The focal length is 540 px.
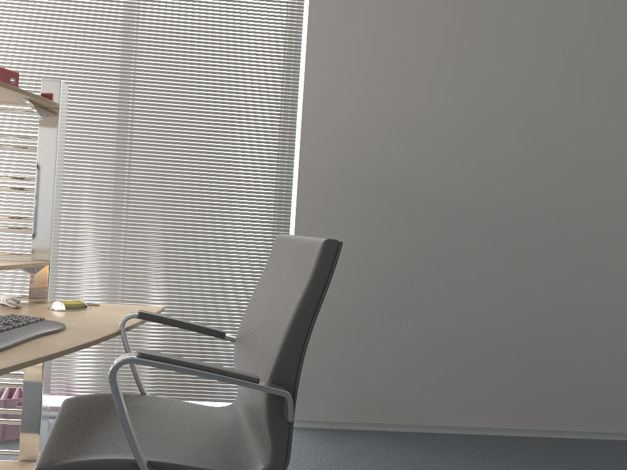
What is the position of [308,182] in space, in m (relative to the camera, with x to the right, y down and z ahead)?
(-0.03, -0.29, 2.95)

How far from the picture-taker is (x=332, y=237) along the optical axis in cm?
296

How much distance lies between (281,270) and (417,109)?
178 cm

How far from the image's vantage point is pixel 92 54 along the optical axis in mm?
2932

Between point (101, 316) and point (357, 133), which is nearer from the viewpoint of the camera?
point (101, 316)

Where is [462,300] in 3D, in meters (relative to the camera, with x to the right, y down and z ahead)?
(0.83, 0.36, 3.01)

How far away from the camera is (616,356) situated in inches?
121

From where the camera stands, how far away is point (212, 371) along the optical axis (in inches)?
46.1

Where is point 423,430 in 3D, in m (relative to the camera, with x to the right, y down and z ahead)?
(0.60, 1.07, 2.98)

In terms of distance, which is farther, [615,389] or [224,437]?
[615,389]

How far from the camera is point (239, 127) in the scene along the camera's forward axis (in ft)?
9.82

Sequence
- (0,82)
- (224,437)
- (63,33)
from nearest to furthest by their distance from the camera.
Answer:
(224,437)
(0,82)
(63,33)

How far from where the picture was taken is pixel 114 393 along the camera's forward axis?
1.11 m

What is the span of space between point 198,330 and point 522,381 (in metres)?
2.11

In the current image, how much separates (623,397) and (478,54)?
2.10 meters

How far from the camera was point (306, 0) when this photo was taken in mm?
3078

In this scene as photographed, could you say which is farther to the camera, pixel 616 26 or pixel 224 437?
pixel 616 26

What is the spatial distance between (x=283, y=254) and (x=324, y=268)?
31cm

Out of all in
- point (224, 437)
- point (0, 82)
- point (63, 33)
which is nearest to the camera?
point (224, 437)

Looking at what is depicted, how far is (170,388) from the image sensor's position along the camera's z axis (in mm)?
2976

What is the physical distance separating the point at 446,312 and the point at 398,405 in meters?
0.58

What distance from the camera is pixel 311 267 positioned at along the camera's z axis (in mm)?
1301

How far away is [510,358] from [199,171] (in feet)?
6.61
